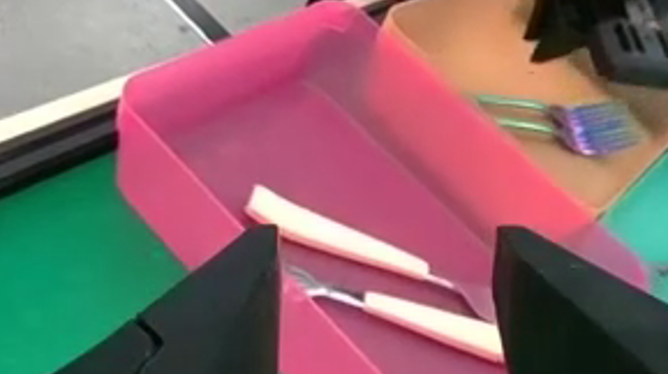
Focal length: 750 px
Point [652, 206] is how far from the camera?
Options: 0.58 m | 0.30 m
0.58 m
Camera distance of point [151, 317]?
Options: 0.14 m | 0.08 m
0.08 m
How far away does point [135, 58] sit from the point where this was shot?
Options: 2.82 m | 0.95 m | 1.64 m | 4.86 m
1.64 m
